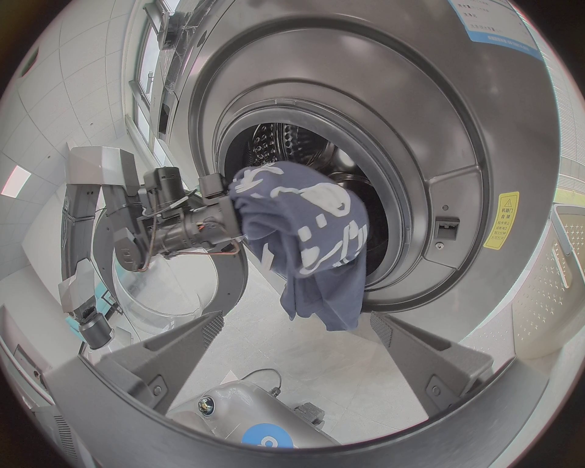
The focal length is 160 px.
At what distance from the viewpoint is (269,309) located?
691mm

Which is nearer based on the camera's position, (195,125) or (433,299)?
(433,299)

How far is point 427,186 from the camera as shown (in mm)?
97

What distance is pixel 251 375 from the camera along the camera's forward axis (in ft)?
1.506

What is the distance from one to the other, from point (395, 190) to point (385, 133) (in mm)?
47

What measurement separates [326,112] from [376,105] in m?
0.039

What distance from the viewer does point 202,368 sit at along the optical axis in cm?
53.7

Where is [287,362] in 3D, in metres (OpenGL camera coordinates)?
(-0.019, -0.453, -0.462)

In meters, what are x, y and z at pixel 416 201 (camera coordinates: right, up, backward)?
(0.103, 0.027, -0.110)

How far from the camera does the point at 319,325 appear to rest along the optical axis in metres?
0.533

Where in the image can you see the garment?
[304, 225]

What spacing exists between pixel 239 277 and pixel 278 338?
0.346 meters

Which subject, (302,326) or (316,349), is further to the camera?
(302,326)

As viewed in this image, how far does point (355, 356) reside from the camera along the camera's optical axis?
15.50 inches

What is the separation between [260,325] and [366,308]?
1.740 feet

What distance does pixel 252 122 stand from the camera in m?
0.145

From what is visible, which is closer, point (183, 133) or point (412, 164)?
point (412, 164)

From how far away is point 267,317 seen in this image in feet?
2.153
